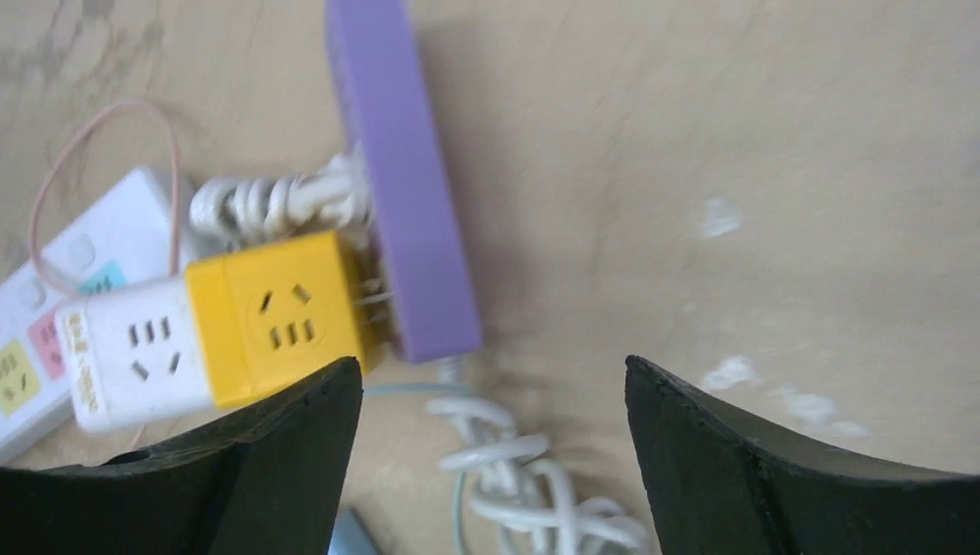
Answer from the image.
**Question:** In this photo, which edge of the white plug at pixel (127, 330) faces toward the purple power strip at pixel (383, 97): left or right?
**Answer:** Right.

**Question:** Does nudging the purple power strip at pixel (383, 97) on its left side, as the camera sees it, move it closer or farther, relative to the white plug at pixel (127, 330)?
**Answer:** Farther.

